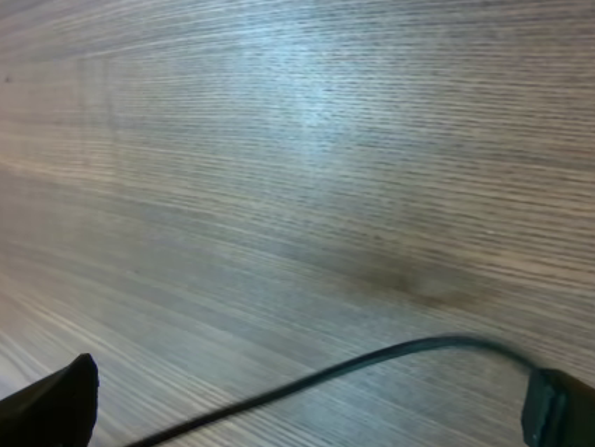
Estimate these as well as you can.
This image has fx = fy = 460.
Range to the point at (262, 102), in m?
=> 0.257 metres.
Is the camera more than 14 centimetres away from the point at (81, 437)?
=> No.
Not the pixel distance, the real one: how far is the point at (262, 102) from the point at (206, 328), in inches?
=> 6.4 inches.
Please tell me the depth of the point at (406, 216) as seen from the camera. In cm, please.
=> 21.8 centimetres.
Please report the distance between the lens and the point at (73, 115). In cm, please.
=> 37.4 centimetres.
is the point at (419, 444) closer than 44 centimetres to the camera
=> Yes.
